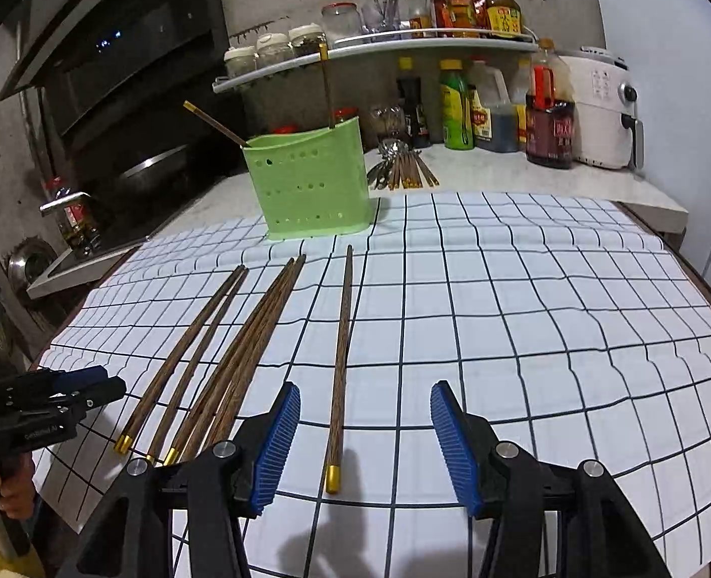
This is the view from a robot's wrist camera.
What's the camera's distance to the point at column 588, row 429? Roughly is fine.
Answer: Roughly 13cm
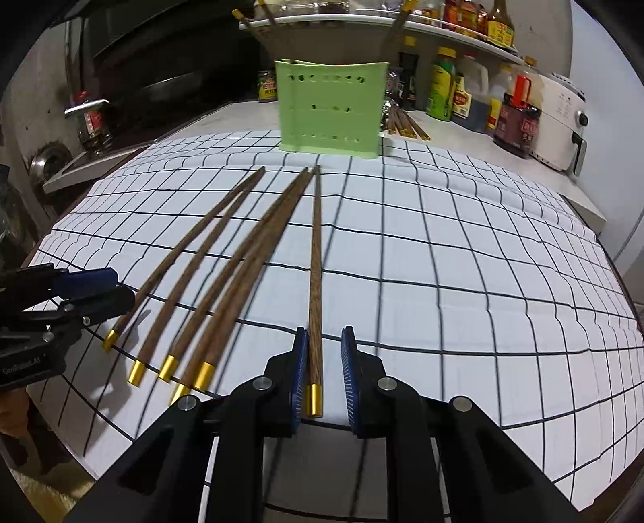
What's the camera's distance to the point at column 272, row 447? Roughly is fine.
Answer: Roughly 9cm
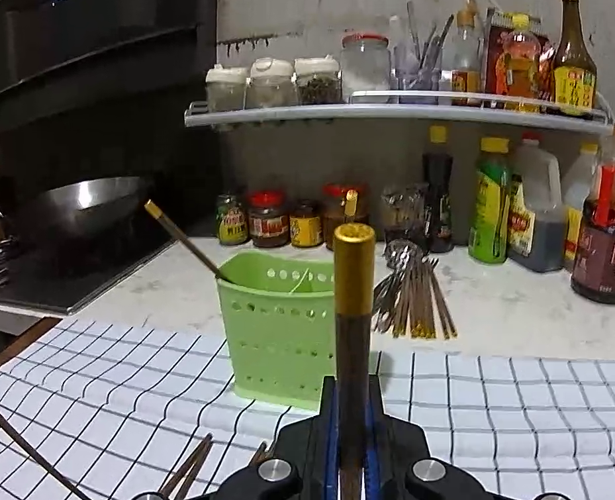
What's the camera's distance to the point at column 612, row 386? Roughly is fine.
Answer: Roughly 35cm
